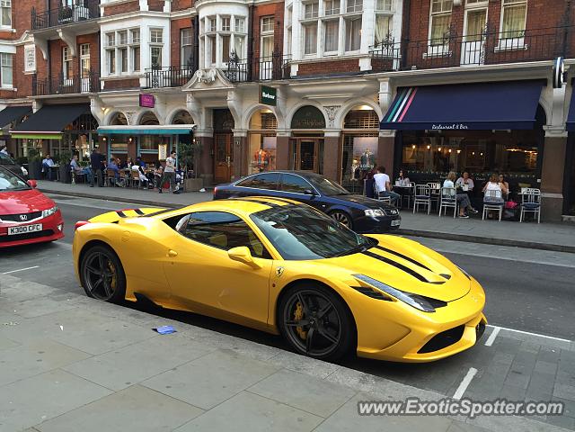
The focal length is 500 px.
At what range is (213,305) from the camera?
4.98 m

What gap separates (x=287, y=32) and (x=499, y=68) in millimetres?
8708

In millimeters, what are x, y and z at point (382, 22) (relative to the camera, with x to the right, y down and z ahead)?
(3459, -7034, 18109)

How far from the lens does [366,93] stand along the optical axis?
18297 millimetres

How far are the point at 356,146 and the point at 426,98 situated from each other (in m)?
3.50

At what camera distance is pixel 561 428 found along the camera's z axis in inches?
125

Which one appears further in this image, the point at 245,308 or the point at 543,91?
the point at 543,91

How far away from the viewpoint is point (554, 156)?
599 inches

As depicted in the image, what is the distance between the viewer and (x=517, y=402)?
373cm

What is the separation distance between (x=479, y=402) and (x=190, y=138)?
873 inches

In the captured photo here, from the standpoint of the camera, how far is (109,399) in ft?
10.9

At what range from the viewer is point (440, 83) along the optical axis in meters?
16.7

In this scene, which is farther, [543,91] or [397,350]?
[543,91]

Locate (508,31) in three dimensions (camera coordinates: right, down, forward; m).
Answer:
(7.08, -5.93, 15.93)

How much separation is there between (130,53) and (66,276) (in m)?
20.2

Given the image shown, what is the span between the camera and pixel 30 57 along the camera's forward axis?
3062 cm

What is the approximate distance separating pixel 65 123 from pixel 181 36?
27.2ft

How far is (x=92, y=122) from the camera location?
2775cm

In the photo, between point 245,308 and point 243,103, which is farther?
point 243,103

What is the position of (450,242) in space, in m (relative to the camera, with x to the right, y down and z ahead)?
(3.96, 0.64, 12.04)

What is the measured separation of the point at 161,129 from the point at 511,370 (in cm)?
2134

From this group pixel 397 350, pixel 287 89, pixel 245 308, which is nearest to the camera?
pixel 397 350

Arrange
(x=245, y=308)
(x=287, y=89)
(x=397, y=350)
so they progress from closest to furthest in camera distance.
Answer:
(x=397, y=350) < (x=245, y=308) < (x=287, y=89)
